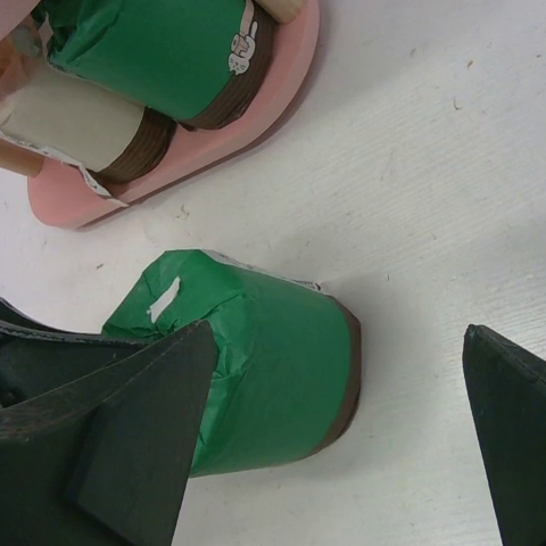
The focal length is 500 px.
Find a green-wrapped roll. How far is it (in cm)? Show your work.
Pixel: (174, 51)
Edges: (52, 64), (269, 64)
Size in the image = 269 - 52 = 217 px
Actual size ≈ 14.3 cm
Depth = focal length · actual size / size in the image = 500 · 14.3 / 217 = 32.9 cm
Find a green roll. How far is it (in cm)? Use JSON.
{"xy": [284, 386], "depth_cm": 24.5}
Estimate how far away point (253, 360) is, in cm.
22.5
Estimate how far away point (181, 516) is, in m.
0.371
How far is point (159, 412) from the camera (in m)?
0.107
